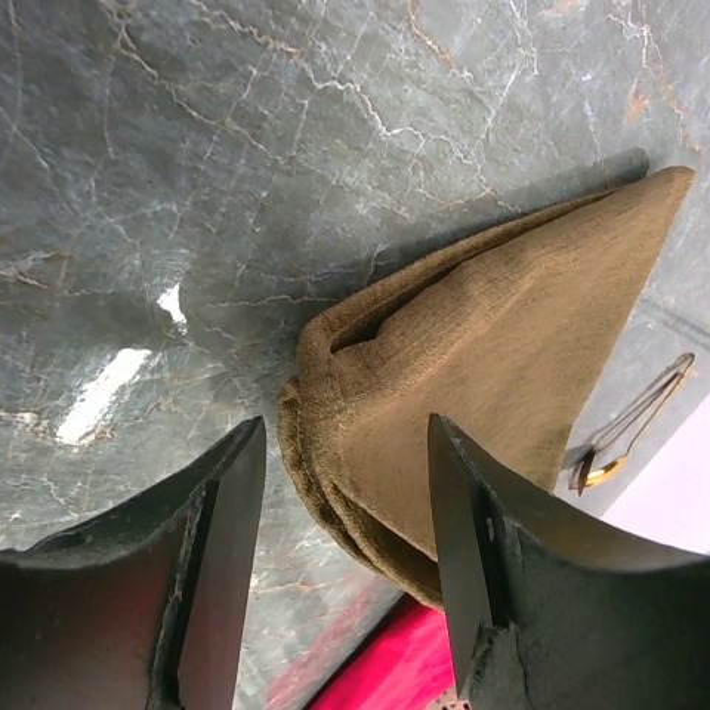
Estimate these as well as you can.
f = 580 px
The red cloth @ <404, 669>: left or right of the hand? right
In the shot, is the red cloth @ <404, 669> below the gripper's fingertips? yes
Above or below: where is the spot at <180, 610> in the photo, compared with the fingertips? below
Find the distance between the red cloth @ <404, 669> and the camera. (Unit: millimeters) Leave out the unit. 435
